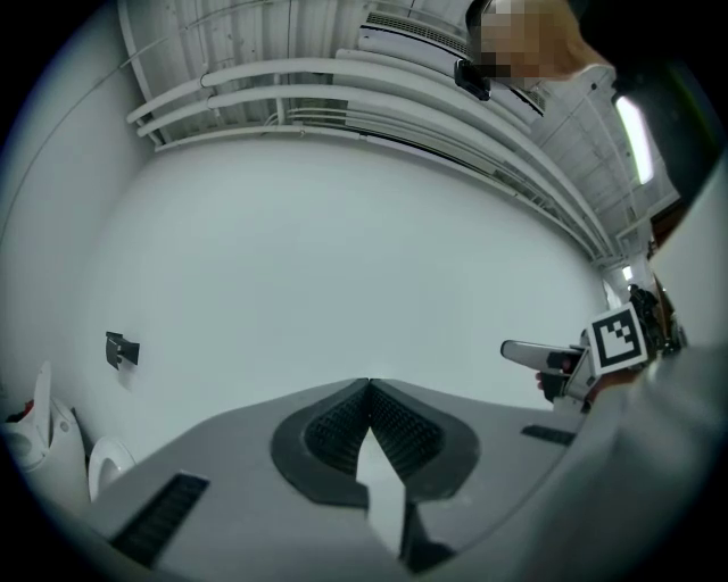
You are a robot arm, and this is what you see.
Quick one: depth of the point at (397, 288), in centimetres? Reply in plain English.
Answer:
Along the camera's viewing axis, the point at (397, 288) is 66.1 cm out.
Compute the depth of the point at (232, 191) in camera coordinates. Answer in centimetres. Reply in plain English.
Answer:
The estimated depth of the point at (232, 191) from the camera is 68.3 cm.
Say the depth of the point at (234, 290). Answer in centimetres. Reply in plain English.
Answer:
From the lens, the point at (234, 290) is about 54.0 cm away.
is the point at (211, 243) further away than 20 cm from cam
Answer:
yes
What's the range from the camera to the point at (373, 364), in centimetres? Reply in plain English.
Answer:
Seen from the camera, the point at (373, 364) lies at a depth of 54.8 cm.
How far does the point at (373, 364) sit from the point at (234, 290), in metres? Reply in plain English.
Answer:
distance from the point at (234, 290) to the point at (373, 364) is roughly 0.562 m
